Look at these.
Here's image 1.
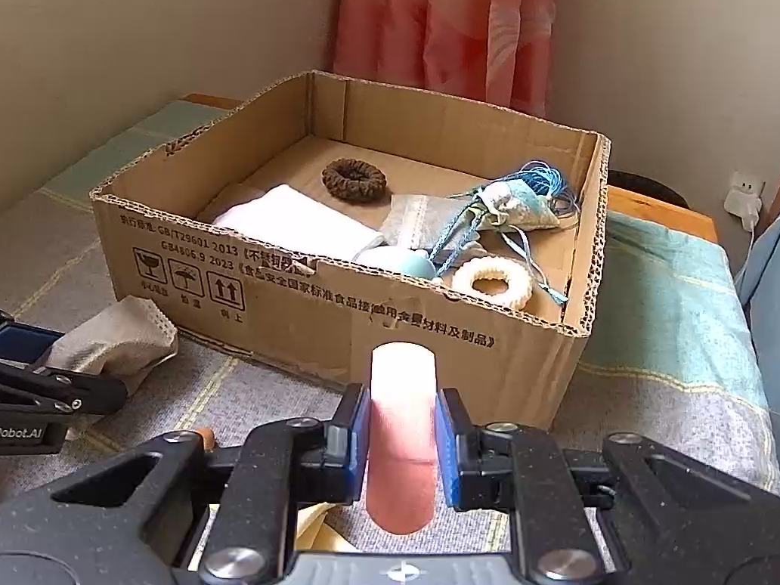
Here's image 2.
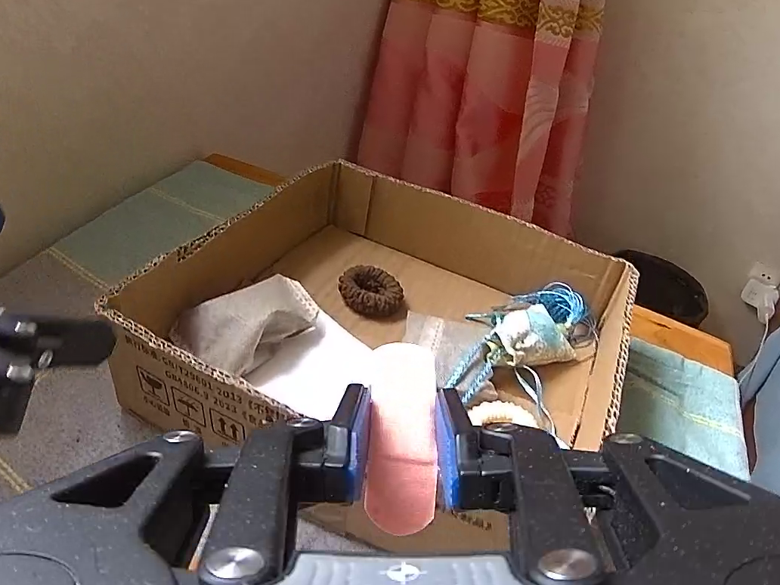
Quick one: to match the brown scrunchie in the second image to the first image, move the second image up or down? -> Up
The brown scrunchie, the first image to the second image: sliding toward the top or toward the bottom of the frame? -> Toward the bottom
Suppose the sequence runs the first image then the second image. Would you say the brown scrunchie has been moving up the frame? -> No
